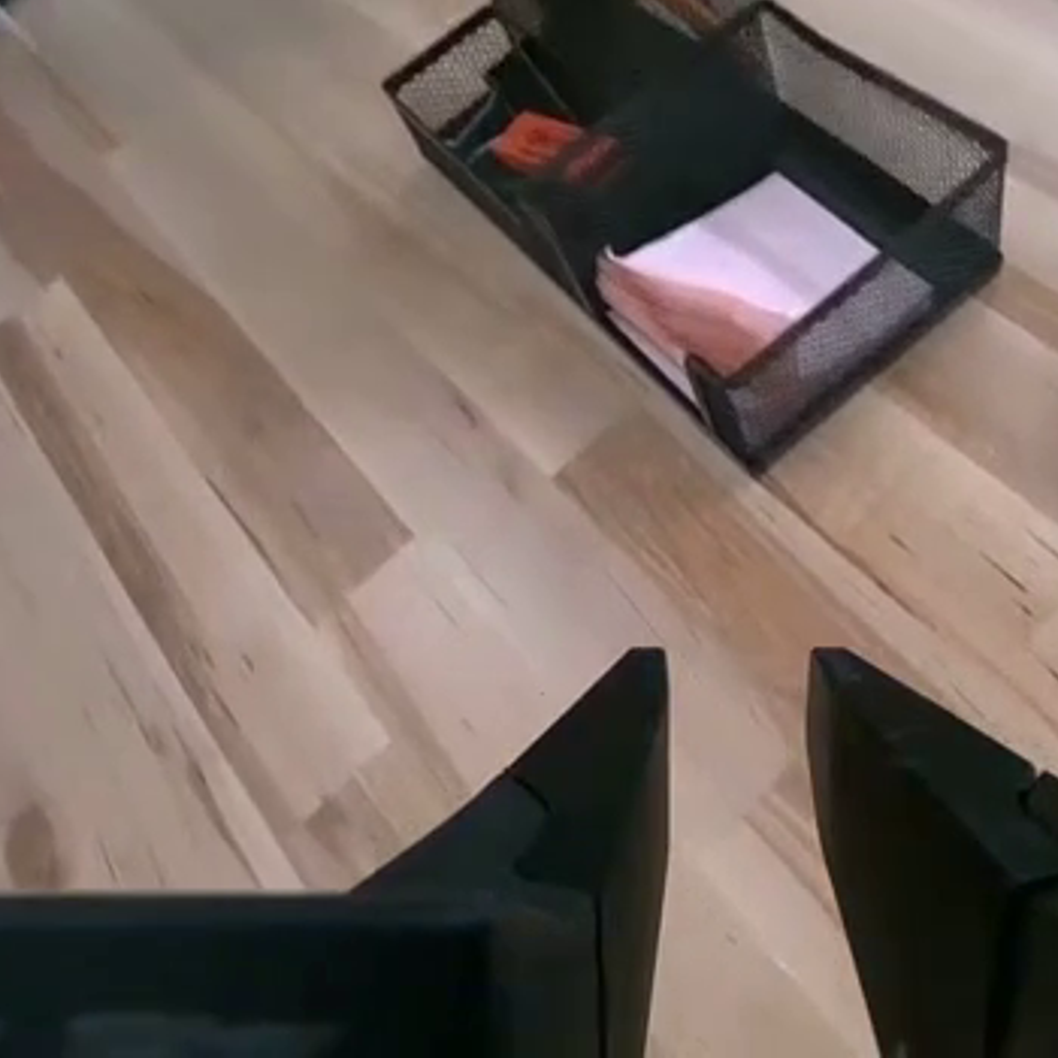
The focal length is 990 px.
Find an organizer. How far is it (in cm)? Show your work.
Position in the image: (739, 104)
Opposite edges: (574, 294), (824, 40)
Size in the image = √((824 − 574)² + (294 − 40)²) = 356 px
Real size ≈ 11.0 cm
Distance from the camera = focal length × real size ÷ size in the image = 990 × 11.0 ÷ 356 = 30.6 cm
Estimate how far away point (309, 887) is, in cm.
28.0
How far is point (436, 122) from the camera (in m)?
0.384
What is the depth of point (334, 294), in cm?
37.7
